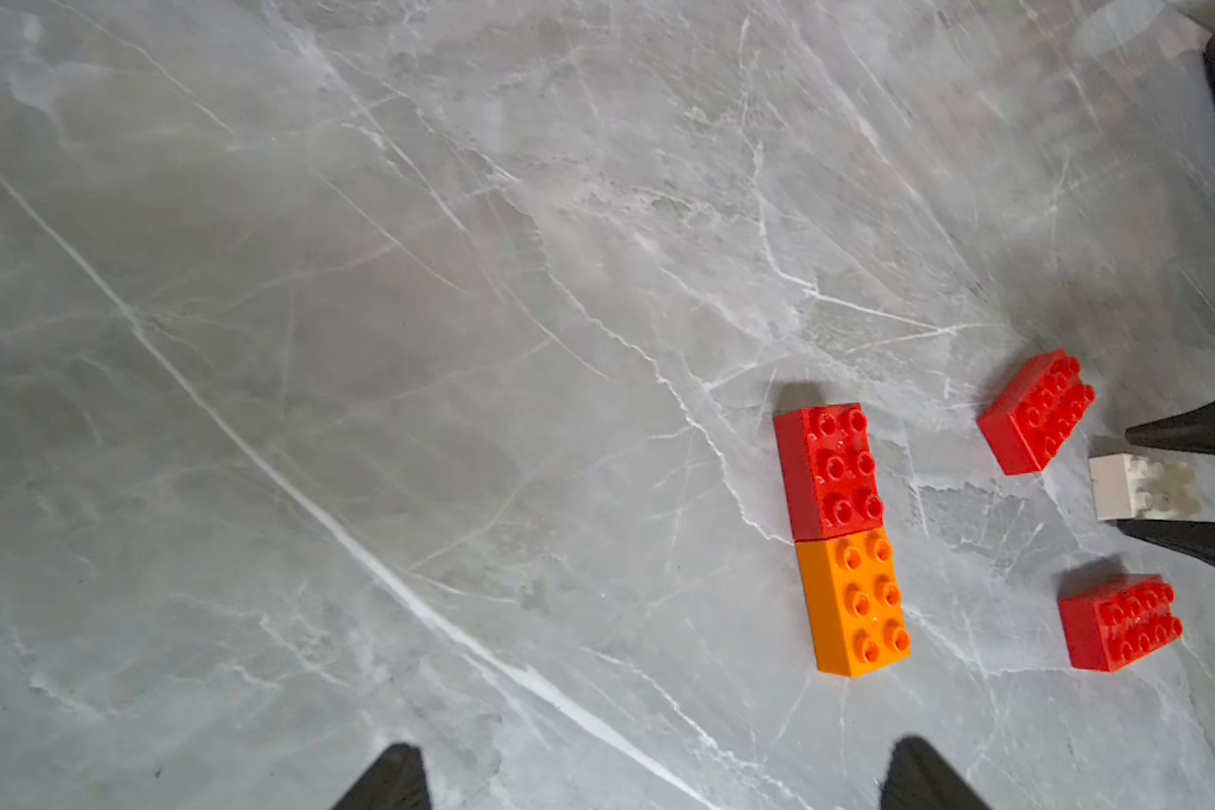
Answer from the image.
Tell me the width of the block seen at (855,606) in the real world.

Approximately 3.8 cm

